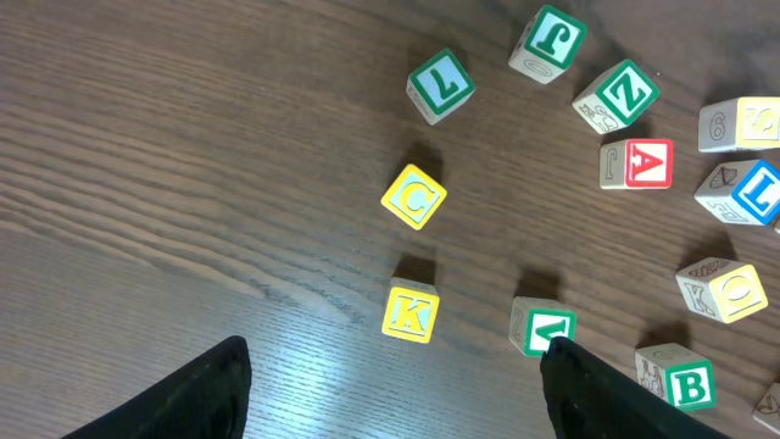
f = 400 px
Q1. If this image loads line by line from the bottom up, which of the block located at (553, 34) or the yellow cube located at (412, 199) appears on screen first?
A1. The yellow cube.

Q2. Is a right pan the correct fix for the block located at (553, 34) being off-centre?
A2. Yes.

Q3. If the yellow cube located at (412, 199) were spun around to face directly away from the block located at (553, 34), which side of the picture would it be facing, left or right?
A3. Left.

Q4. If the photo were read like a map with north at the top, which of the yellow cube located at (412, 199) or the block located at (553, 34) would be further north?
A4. The block.

